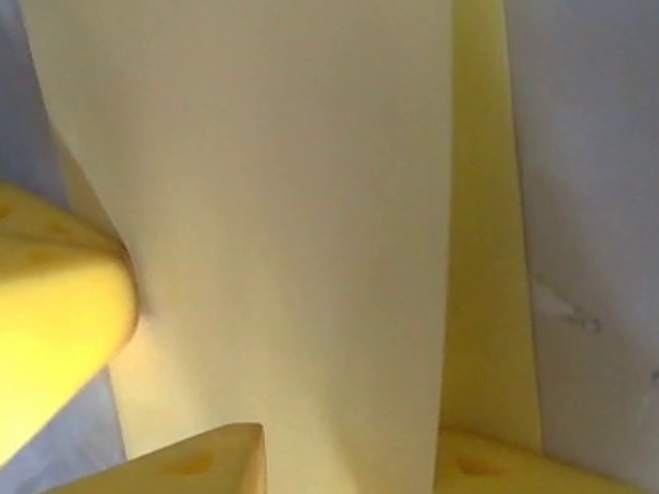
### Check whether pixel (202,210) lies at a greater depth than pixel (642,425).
yes

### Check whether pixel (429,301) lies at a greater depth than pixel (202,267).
no

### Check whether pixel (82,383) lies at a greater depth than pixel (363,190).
yes

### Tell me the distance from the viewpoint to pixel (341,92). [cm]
8.7

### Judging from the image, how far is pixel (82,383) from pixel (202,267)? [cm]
3.1

